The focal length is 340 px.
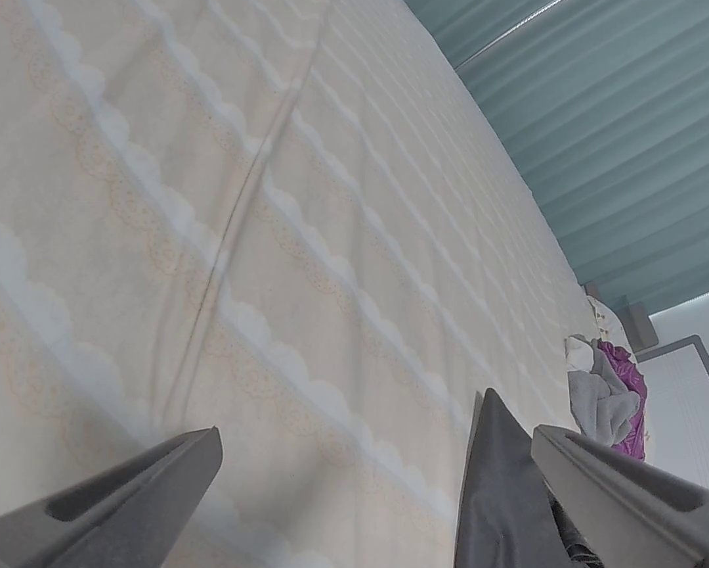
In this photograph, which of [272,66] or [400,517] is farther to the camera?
[272,66]

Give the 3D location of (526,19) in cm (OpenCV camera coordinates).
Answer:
(71.1, -111.7, 108.7)

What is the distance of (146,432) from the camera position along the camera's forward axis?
111 millimetres

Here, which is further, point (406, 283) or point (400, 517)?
point (406, 283)

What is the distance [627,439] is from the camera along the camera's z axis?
61.6cm

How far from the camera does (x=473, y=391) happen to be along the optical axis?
11.54 inches

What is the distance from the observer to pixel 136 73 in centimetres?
15.5

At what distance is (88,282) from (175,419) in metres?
0.063

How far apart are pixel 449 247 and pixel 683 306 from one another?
1982mm

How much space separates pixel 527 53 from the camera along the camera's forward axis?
1168mm

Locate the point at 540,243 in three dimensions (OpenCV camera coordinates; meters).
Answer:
(0.533, -0.114, 0.888)

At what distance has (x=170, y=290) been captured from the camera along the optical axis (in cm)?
13.9

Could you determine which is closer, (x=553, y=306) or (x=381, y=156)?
(x=381, y=156)

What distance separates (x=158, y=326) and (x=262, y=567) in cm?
11.1

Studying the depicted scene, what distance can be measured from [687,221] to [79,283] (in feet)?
6.771

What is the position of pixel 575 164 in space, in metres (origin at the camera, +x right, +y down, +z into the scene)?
(1.024, -0.555, 1.335)

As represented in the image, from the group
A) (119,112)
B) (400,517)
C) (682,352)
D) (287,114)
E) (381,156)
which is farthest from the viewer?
(682,352)

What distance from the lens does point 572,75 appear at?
3.722ft

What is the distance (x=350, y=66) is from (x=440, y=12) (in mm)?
1315

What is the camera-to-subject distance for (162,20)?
0.178 metres

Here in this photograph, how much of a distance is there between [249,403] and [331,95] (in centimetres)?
28.8

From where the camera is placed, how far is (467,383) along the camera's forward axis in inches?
11.42

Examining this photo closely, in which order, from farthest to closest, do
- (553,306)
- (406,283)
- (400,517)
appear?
(553,306), (406,283), (400,517)
